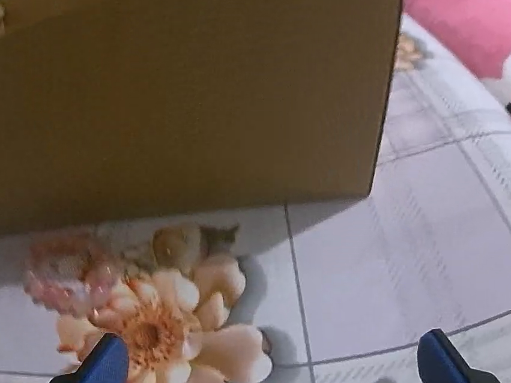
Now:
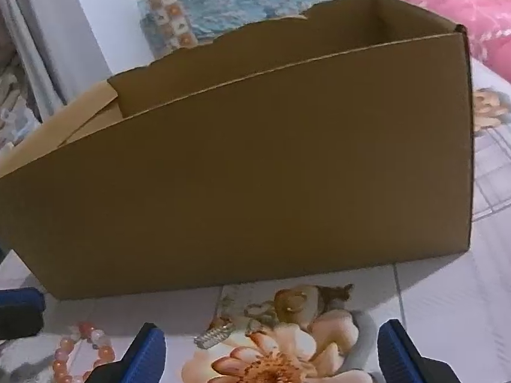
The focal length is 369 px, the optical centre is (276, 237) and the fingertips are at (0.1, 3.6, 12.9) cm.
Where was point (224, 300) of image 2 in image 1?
[99, 240]
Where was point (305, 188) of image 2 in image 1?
[200, 118]
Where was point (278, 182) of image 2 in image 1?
[169, 111]
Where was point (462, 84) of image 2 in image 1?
[390, 17]
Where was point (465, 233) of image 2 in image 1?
[368, 177]
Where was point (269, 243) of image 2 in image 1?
[151, 178]
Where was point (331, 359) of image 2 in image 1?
[216, 311]
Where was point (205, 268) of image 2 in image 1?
[79, 204]
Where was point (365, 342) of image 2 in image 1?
[254, 292]
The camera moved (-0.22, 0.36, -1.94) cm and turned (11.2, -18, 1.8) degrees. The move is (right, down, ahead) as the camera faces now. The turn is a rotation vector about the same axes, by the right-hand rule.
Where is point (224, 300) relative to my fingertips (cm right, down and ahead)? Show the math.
Match in image 1: (99, 240)
Lens distortion: large, but it has little effect on this depth
With the camera's turn undone = (99, 240) rotated by (-11.2, 18, -1.8) degrees = (226, 314)
Disparity in y = 314 - 300 = 14 px
Pixels from centre = 314 - 237 = 77 px
Depth = (focal length * move down - pixels from centre * move ahead) / disparity = (369 * 0.36 - 77 * (-1.94)) / 14 = (132.84 - (-149.38)) / 14 = 282.22 / 14 = 20.2 cm
Right of the camera = (x - centre x) * depth / focal length = (224 - 276) * 20.2 / 369 = -2.8 cm
Down from the camera = (y - centre y) * depth / focal length = (300 - 237) * 20.2 / 369 = 3.4 cm
From the fingertips = (right, down, depth) - fingertips = (-2.8, 3.4, 20.2) - (0.1, 3.6, 12.9) = (-2.9, -0.2, 7.3) cm
If I closed now, would that point be between the fingertips? no
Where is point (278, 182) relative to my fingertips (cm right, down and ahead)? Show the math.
Match in image 1: (169, 111)
Lens distortion: too large to triangulate
Depth ≈ 15.8 cm
Right of the camera = (x - centre x) * depth / focal length = (278 - 276) * 15.8 / 369 = 0.1 cm
Down from the camera = (y - centre y) * depth / focal length = (182 - 237) * 15.8 / 369 = -2.4 cm
From the fingertips = (right, down, depth) - fingertips = (0.1, -2.4, 15.8) - (0.1, 3.6, 12.9) = (0.0, -6.0, 2.9) cm
If I closed now, would that point be between the fingertips? no
